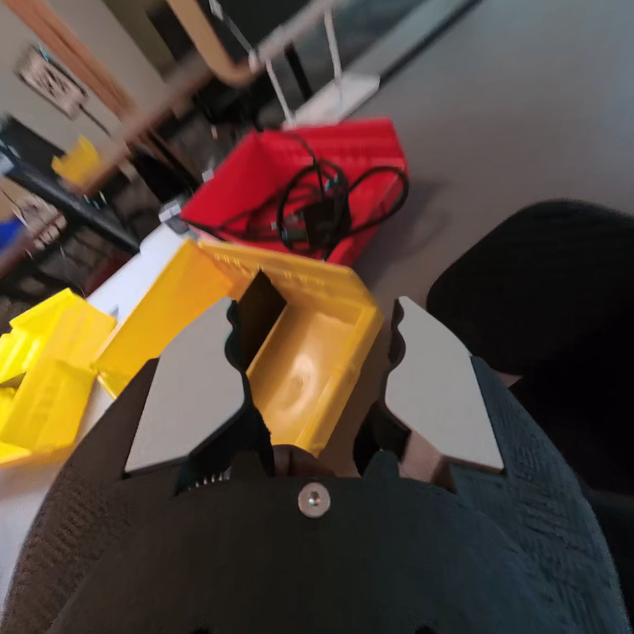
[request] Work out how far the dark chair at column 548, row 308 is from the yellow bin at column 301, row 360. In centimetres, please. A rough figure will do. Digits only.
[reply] 25
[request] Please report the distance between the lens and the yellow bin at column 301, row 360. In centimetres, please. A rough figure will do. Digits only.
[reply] 33
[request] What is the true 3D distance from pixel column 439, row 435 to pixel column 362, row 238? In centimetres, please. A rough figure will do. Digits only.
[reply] 31
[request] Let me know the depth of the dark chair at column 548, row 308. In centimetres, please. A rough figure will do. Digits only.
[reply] 23
